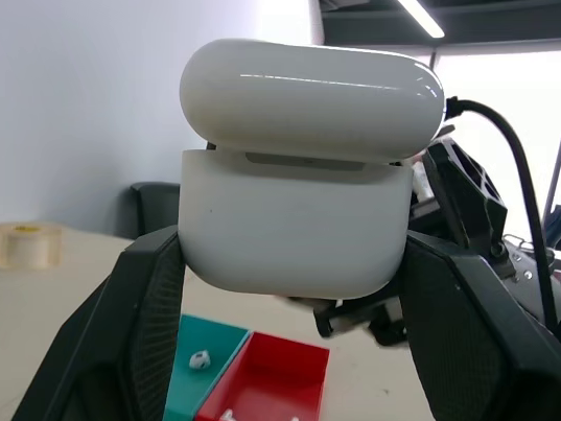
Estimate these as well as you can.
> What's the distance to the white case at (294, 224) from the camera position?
8.5 centimeters
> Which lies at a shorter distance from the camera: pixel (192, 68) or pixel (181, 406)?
pixel (192, 68)
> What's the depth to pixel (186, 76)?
7.7 centimeters
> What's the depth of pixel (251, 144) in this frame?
8.0 centimeters
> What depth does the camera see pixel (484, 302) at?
6.5 centimeters
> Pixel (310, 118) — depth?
7.5 centimeters
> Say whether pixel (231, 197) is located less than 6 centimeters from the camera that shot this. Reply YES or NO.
NO
